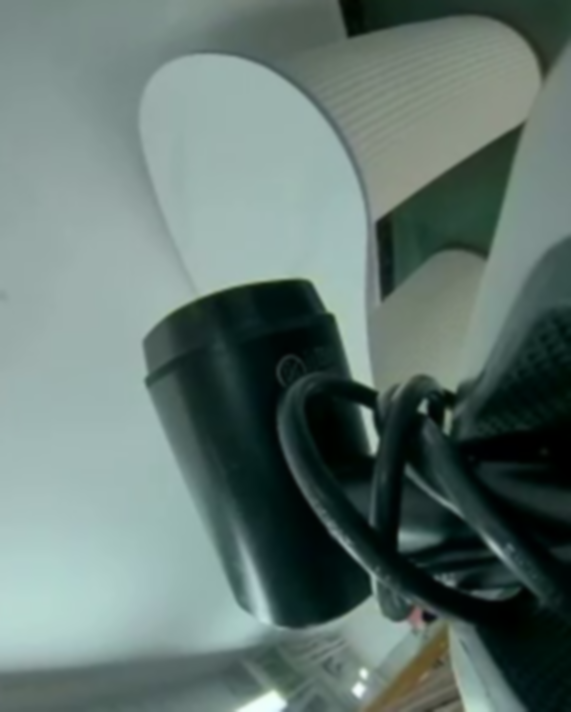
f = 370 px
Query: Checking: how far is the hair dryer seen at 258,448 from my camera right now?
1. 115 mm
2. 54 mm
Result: 1.
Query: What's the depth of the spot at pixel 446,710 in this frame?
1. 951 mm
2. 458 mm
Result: 1.
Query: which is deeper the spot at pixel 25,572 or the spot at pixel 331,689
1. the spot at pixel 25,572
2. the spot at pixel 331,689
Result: 2.
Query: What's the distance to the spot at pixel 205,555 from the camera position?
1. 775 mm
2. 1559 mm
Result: 2.
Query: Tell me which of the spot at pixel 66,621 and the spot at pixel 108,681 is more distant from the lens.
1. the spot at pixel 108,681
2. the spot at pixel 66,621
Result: 1.
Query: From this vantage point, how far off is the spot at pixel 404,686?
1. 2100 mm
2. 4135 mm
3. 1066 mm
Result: 1.
